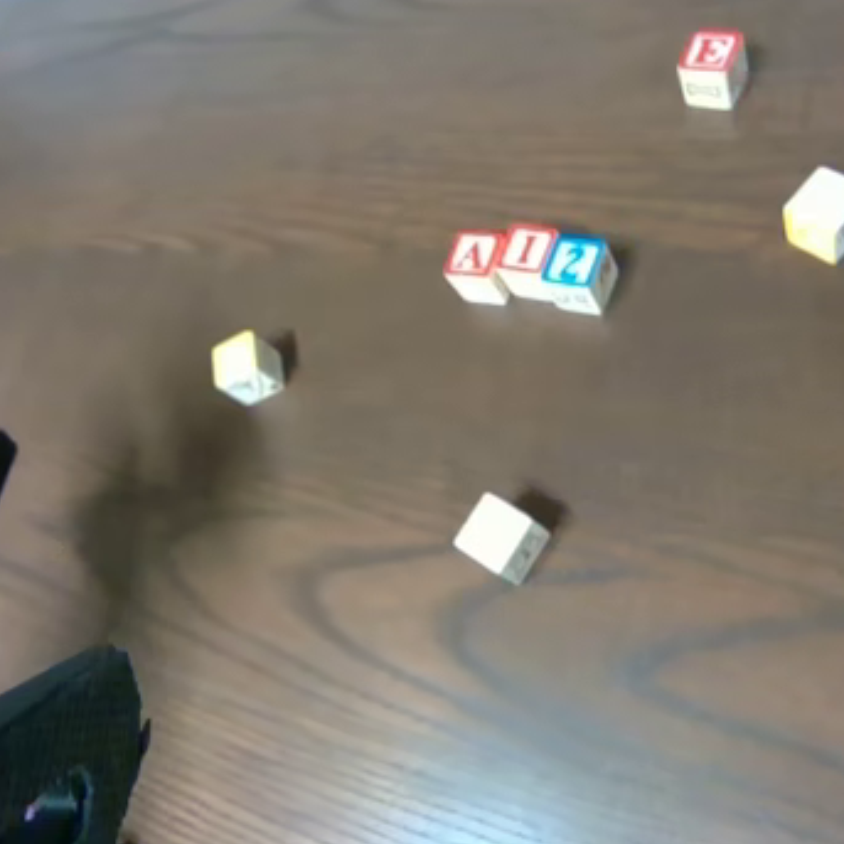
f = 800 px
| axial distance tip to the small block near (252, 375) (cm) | 38.1 |
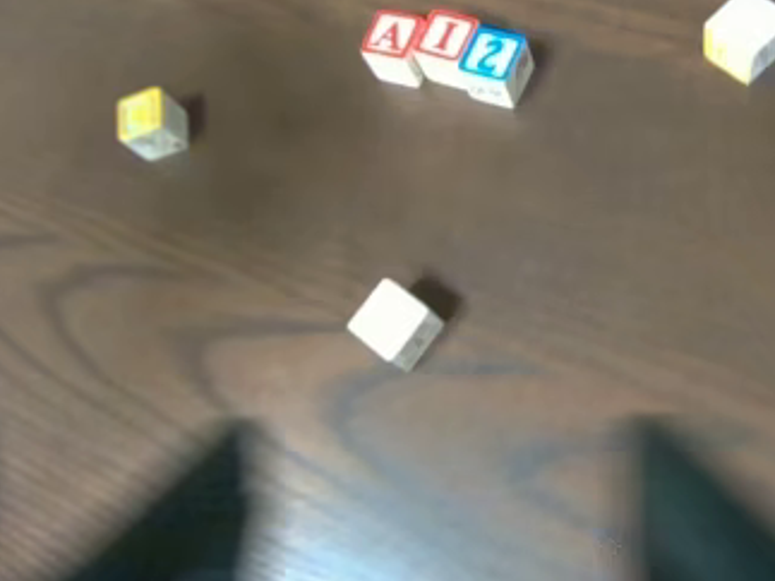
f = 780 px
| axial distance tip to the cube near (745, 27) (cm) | 31.3 |
